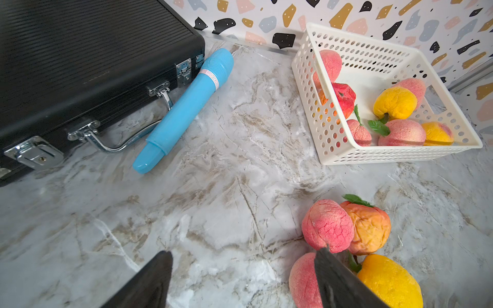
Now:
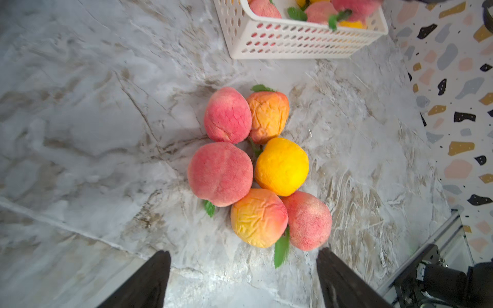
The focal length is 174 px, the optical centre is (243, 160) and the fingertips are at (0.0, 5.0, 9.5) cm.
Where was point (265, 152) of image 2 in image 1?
[368, 272]
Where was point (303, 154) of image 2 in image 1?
[415, 284]
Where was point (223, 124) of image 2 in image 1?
[329, 238]
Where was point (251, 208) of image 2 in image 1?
out of view
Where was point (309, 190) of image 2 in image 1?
out of view
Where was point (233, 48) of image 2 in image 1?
[325, 157]
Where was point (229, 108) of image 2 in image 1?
[338, 226]
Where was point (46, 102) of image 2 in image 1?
[193, 201]
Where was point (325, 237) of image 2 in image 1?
out of view
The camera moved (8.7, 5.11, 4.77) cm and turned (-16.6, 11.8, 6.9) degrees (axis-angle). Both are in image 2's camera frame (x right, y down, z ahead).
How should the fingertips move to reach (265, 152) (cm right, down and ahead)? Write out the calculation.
In image 1: (368, 272)
Lens distortion: small
Without the rotation = (368, 272) rotated by (16.6, -11.8, -6.9) degrees = (317, 193)
Shift in x = 317 - 265 = 52 px
Pixels from centre = 317 - 243 = 74 px
Depth = (focal length · move right - pixels from centre · move ahead) / shift = (174 · 8.7 - 74 · 4.77) / 52 = (1513.8 - 352.98) / 52 = 1160.82 / 52 = 22.3 cm
Right of the camera ≈ 2.7 cm
Down from the camera ≈ -0.9 cm
Offset = (right, down, depth) - fingertips = (2.7, -0.9, 22.3) - (0.0, 5.0, 9.5) = (2.7, -5.9, 12.8) cm
Between the fingers? no
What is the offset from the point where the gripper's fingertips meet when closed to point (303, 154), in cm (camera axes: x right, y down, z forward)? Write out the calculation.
In image 1: (415, 284)
Lens distortion: small
Without the rotation = (415, 284) rotated by (16.6, -11.8, -6.9) degrees = (348, 194)
Shift in x = 348 - 303 = 45 px
Pixels from centre = 348 - 243 = 105 px
Depth = (focal length · move right - pixels from centre · move ahead) / shift = (174 · 8.7 - 105 · 4.77) / 45 = (1513.8 - 500.85) / 45 = 1012.95 / 45 = 22.5 cm
Right of the camera = (x - centre x) · depth / focal length = (303 - 243) · 22.5 / 174 = 7.8 cm
Down from the camera = (y - centre y) · depth / focal length = (154 - 160) · 22.5 / 174 = -0.8 cm
Offset = (right, down, depth) - fingertips = (7.8, -0.8, 22.5) - (0.0, 5.0, 9.5) = (7.8, -5.8, 13.0) cm
Between the fingers? no
